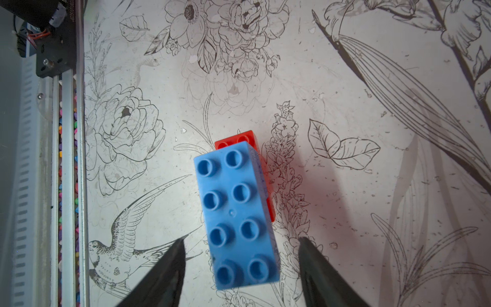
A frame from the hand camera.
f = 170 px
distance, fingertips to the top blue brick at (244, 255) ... 1.3 cm
